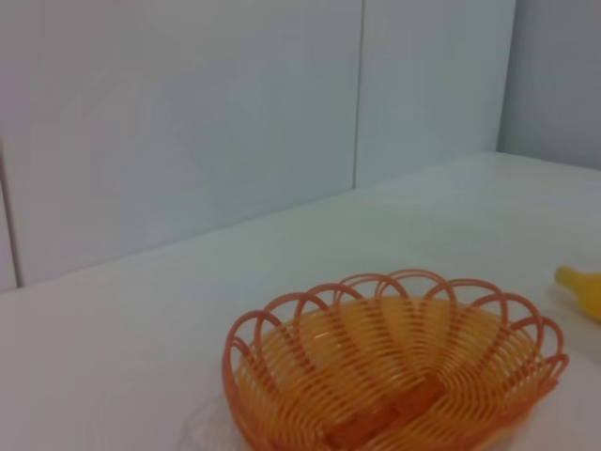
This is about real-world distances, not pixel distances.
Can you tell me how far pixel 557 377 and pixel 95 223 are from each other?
337 mm

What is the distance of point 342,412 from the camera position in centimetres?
28.3

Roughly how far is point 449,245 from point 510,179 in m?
0.272

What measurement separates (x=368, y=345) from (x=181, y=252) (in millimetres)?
227

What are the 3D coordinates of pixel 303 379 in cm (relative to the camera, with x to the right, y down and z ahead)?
(0.5, 7.7, 29.4)

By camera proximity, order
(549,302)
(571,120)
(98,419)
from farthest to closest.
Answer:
1. (571,120)
2. (549,302)
3. (98,419)

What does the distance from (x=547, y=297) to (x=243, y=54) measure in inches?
12.35

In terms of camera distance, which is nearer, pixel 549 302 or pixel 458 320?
pixel 458 320

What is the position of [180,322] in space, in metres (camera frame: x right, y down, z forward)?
(-0.075, 0.062, 0.378)

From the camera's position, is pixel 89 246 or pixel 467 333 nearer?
pixel 467 333

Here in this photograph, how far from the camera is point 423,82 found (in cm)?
70.7

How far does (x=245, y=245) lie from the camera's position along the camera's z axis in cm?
50.8

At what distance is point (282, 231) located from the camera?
54.6cm

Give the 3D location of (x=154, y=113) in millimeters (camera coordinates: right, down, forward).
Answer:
(-110, -91, 453)

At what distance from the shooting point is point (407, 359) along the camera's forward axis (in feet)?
1.039

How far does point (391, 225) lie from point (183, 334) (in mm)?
269

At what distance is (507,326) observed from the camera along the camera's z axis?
314 millimetres

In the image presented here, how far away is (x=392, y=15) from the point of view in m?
0.625

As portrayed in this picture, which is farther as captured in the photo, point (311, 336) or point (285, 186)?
point (285, 186)

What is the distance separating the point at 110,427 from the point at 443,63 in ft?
1.997

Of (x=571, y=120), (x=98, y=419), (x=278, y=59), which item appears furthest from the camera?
(x=571, y=120)

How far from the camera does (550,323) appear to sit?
381mm

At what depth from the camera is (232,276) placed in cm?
44.8
